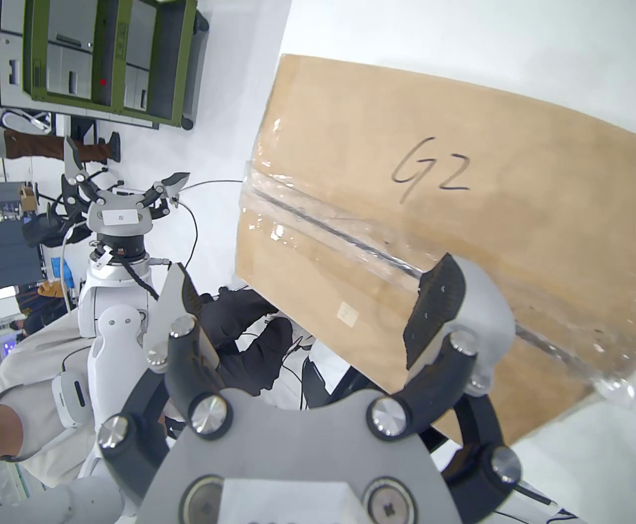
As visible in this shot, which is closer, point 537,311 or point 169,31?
point 537,311

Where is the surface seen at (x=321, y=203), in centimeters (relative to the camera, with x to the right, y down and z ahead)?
(1.3, -4.3, 20.4)

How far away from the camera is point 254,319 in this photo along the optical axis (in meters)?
0.86

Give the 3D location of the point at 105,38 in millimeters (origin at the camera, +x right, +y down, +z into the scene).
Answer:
(-981, -1069, 1056)

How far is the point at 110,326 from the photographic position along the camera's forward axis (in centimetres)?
31.6

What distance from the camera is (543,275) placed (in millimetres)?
129

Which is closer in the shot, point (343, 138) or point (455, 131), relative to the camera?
point (455, 131)

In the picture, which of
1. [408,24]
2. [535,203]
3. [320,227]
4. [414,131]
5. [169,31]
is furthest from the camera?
[169,31]

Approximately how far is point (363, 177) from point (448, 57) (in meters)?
0.22

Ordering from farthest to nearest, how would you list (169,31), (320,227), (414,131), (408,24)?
(169,31), (408,24), (320,227), (414,131)

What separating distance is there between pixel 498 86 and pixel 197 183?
1.67m

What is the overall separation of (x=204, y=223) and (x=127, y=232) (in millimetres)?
1406

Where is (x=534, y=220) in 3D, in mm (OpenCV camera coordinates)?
(133, -20, 127)

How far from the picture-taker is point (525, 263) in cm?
13.4

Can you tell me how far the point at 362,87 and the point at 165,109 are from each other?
66.98 inches

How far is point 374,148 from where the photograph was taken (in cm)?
17.0

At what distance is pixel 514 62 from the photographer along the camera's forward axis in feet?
0.71

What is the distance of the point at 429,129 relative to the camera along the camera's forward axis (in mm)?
149

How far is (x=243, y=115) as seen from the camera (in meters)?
1.25

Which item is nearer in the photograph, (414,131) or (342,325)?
(414,131)

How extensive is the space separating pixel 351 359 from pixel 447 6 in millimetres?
402

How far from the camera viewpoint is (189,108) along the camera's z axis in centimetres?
146.6

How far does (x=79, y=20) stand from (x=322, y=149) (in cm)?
175.4
